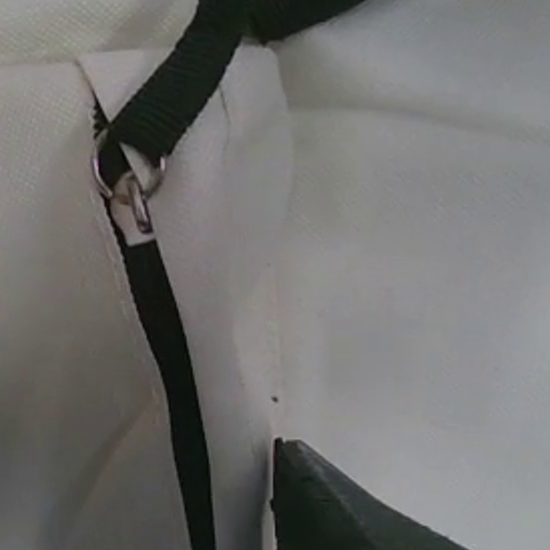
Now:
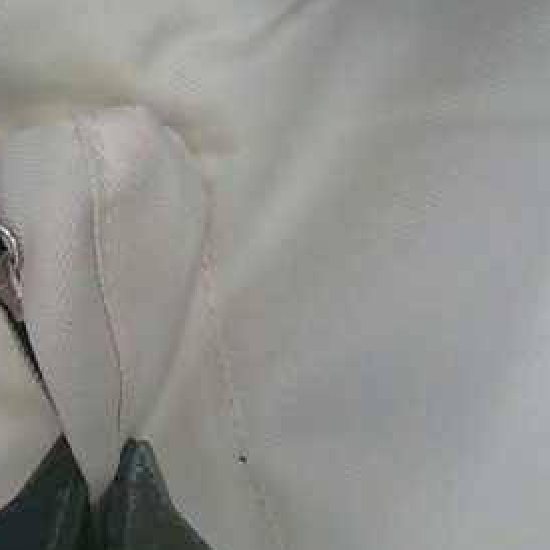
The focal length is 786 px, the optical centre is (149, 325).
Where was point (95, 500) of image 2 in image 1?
on the gripper
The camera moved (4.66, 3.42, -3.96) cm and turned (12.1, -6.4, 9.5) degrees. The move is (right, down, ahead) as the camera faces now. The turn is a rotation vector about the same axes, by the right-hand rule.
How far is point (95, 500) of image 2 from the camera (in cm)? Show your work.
Same point in image 1: it moves with the camera, so can't triangulate
Depth ≈ 11.1 cm
